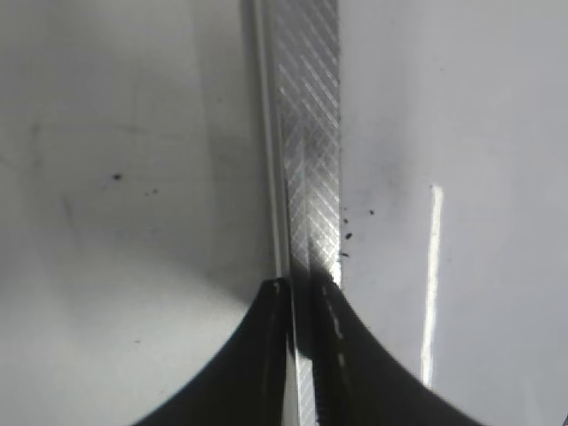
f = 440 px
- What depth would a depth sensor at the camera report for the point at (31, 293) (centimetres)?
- 10.7 centimetres
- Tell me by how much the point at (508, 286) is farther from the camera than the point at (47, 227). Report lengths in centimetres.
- 4.3 centimetres
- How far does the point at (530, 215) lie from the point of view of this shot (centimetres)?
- 13.9 centimetres
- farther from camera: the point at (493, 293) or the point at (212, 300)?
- the point at (493, 293)
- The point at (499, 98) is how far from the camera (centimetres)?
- 12.1 centimetres
